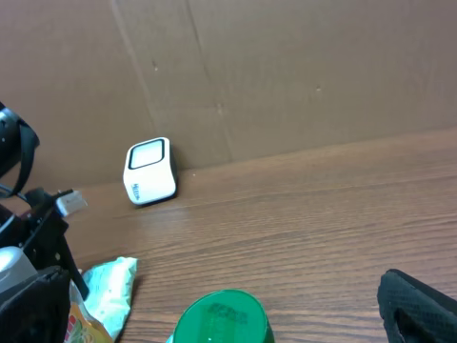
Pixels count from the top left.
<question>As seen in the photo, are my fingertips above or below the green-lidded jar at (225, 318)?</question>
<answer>Above</answer>
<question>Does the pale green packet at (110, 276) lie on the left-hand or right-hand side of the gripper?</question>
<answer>Left</answer>
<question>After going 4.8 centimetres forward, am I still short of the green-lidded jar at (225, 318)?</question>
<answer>Yes</answer>
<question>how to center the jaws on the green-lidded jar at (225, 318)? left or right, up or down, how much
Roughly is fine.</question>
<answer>0 centimetres to the left; 11 centimetres down</answer>
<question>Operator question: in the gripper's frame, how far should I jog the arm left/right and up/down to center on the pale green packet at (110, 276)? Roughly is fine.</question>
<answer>15 centimetres to the left; 20 centimetres down</answer>
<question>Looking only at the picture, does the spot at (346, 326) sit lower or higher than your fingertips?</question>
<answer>Lower</answer>
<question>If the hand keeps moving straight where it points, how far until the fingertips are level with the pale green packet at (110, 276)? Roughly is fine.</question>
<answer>21 centimetres</answer>
